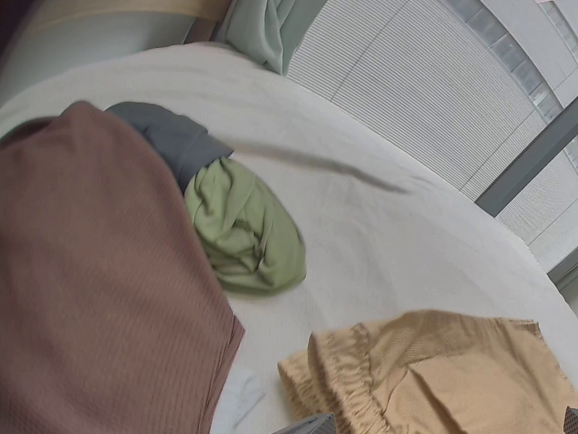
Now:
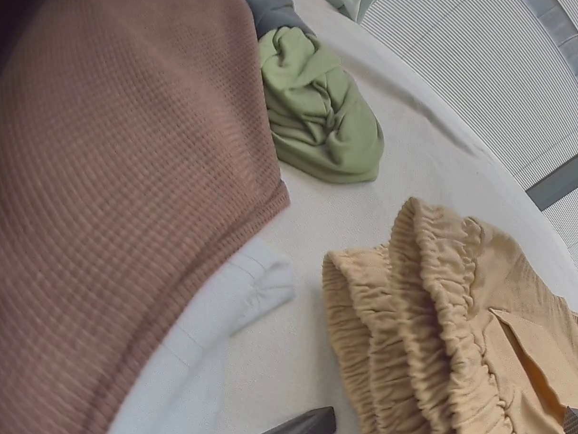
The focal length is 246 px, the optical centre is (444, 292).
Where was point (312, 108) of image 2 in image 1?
[240, 246]
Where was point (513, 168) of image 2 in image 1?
[463, 179]
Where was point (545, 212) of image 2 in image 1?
[501, 214]
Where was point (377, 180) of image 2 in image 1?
[307, 276]
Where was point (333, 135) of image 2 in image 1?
[261, 263]
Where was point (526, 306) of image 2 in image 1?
[450, 345]
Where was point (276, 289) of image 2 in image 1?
[252, 393]
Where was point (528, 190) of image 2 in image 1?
[481, 197]
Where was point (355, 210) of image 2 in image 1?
[292, 312]
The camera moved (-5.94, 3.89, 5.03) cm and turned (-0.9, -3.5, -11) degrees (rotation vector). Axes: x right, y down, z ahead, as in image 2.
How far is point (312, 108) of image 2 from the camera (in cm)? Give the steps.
Match in image 1: (240, 246)
Lens distortion: too large to triangulate
Depth by eye: about 10.8 cm
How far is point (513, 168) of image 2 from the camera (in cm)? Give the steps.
Match in image 1: (463, 179)
Lens distortion: too large to triangulate
Depth by eye: about 122.9 cm
